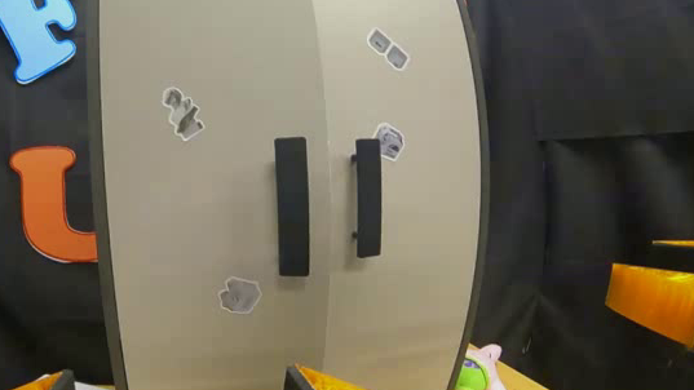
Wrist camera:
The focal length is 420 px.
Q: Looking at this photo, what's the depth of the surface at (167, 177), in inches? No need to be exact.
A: Somewhere near 15 inches.
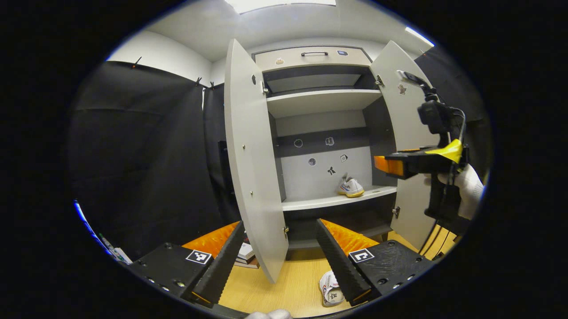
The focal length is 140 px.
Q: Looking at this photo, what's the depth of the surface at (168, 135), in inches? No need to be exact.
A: Somewhere near 25 inches.
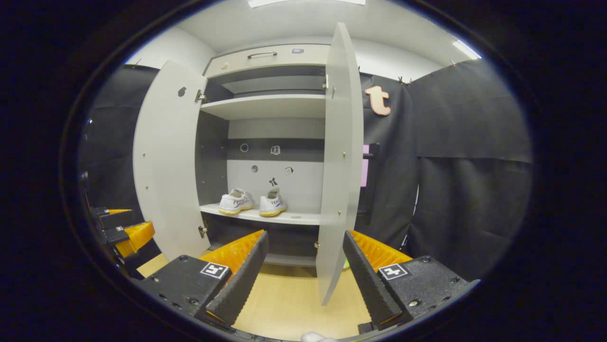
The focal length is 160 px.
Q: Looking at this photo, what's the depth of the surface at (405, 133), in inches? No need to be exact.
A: Somewhere near 35 inches.
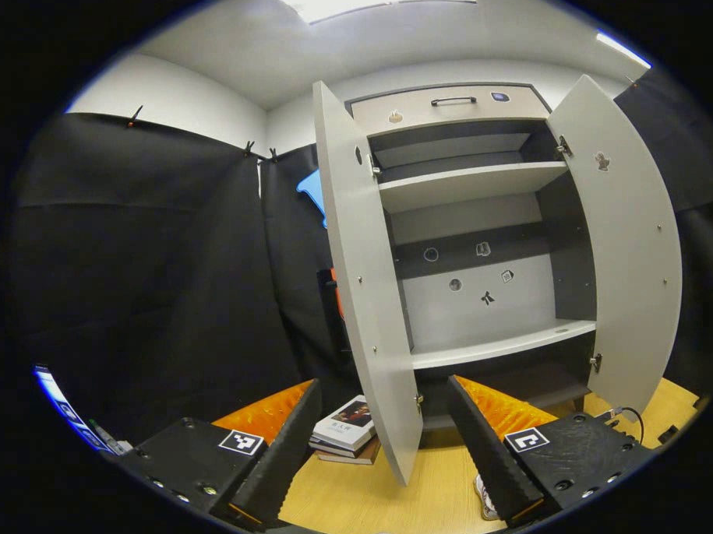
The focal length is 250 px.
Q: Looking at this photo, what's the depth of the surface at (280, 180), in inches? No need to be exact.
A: Somewhere near 45 inches.
